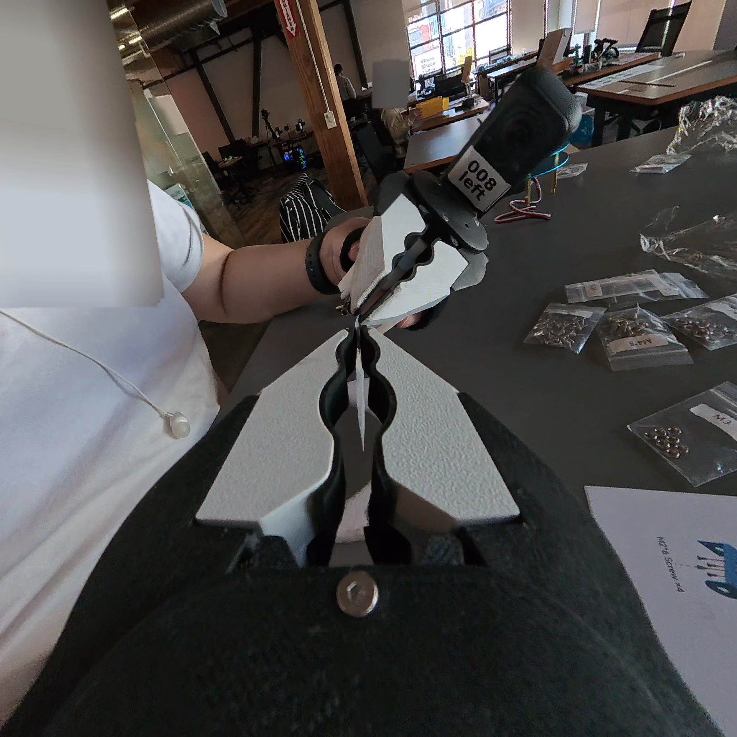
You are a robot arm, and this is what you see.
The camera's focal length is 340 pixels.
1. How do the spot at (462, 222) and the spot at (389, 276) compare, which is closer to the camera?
the spot at (389, 276)
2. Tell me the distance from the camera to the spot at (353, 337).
around 127 millimeters
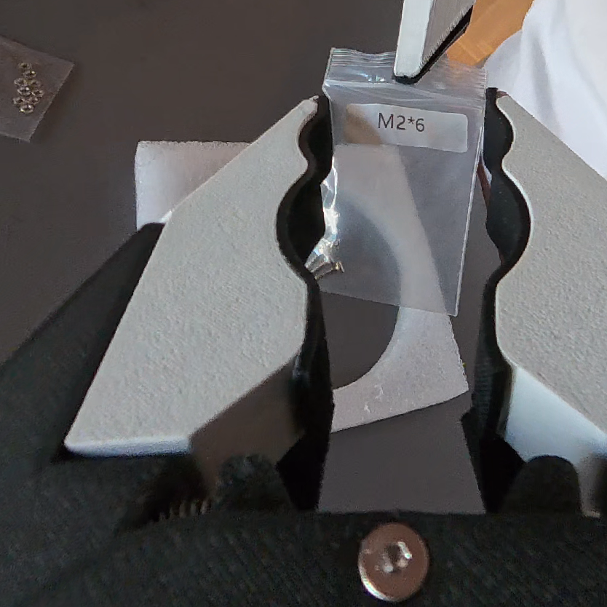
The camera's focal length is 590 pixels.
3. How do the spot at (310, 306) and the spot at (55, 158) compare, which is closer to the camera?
the spot at (310, 306)
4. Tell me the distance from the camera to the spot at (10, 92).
around 236 millimeters
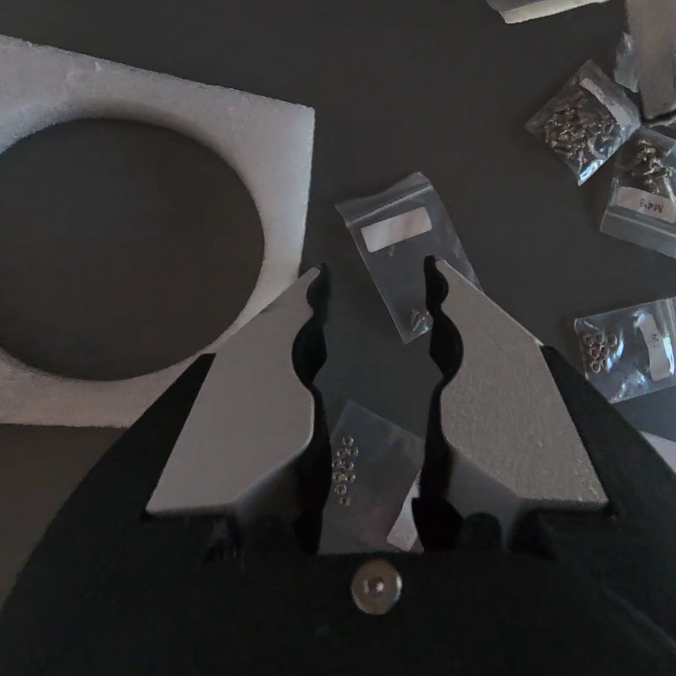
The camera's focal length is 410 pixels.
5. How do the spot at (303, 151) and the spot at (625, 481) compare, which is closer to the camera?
the spot at (625, 481)
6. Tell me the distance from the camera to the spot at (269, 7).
around 158 millimeters
